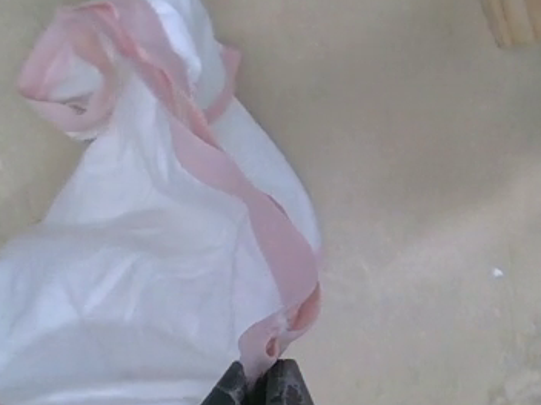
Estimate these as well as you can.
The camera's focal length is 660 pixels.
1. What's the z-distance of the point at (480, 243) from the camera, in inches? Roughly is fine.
I'd say 15 in.
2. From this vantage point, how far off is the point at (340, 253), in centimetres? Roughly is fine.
Depth: 35 cm.
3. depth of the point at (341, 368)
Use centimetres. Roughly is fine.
I'd estimate 36 cm.
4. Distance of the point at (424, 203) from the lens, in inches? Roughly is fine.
The point at (424, 203) sits about 14 in away.
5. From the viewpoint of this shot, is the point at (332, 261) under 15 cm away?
no
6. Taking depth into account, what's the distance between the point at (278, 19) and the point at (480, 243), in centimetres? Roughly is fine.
Best guess: 16 cm.
